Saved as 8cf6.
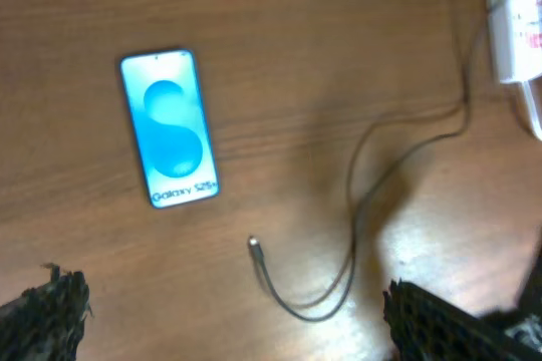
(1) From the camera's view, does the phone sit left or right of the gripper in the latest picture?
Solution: left
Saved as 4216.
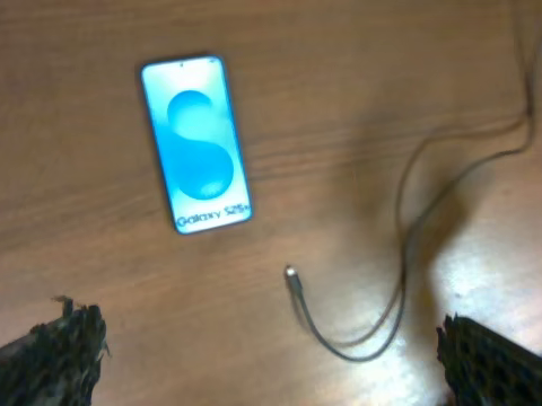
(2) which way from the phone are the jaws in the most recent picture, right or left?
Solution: right
